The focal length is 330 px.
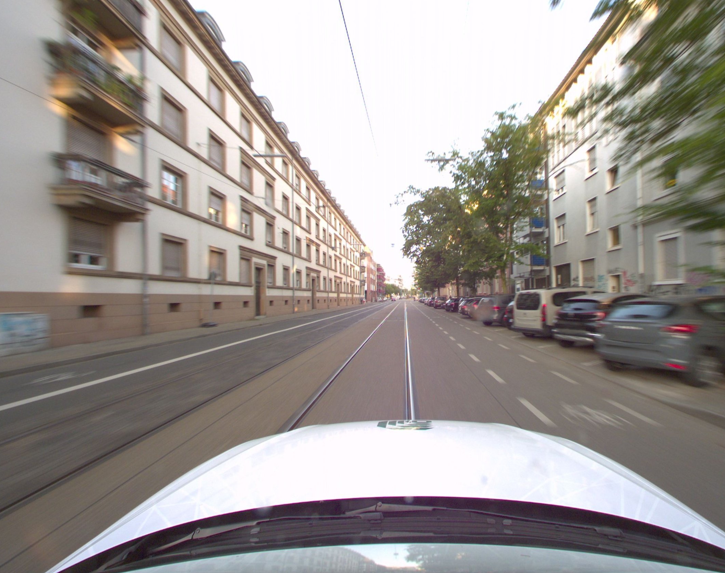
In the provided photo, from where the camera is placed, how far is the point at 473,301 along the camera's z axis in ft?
66.4

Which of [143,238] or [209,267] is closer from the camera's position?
[143,238]

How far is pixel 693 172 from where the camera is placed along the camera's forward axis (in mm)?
3988

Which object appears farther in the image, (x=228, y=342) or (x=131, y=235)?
(x=131, y=235)

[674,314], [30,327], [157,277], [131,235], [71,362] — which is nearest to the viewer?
[674,314]

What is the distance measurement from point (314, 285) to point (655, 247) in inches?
1289

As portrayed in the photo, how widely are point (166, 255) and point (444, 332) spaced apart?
12.9m

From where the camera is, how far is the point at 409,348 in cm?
939

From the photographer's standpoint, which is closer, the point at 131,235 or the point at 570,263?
the point at 131,235

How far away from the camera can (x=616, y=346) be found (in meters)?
5.70

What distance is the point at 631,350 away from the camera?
5423 mm

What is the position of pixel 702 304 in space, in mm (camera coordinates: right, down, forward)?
(6023, 314, 5215)

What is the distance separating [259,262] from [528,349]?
803 inches

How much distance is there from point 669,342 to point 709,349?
2.22 feet

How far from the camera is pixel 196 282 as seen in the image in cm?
1792

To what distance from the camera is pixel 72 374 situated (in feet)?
25.0

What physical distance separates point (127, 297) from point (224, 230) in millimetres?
7817

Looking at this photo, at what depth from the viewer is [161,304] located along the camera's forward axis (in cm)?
1555

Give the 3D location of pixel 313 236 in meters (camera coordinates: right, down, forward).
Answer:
(-5.44, -5.70, 39.67)

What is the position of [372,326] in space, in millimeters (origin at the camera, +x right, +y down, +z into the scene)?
(586, 1977, 16478)

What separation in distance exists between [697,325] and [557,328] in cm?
415

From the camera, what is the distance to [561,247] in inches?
833

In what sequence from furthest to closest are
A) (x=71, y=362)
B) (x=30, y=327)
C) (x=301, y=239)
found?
(x=301, y=239) → (x=30, y=327) → (x=71, y=362)
